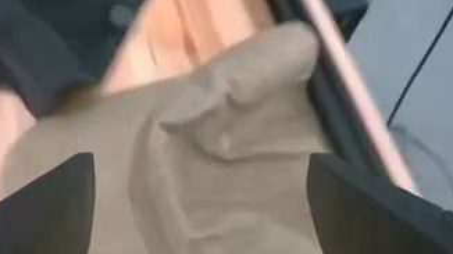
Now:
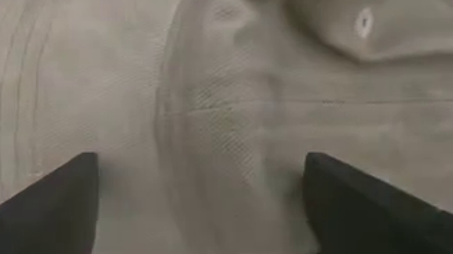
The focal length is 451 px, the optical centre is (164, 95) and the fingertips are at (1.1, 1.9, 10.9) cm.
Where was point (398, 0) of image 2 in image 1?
[240, 133]
